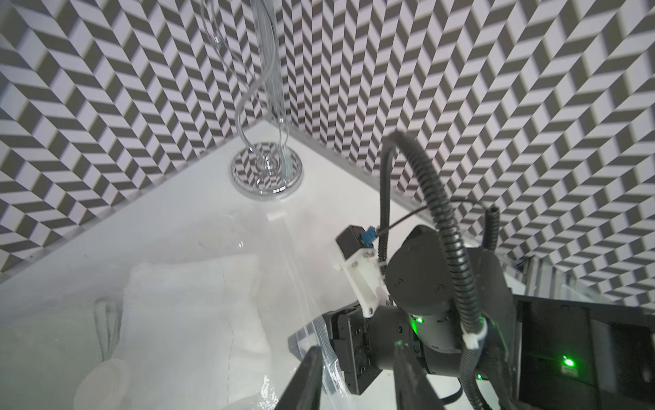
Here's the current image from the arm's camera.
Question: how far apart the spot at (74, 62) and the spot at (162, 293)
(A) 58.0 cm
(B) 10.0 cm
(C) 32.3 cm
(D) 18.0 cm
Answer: C

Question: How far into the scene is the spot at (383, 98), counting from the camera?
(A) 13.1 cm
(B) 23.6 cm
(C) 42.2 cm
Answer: C

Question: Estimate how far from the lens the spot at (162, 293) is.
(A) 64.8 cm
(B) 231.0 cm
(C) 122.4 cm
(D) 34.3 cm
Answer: D

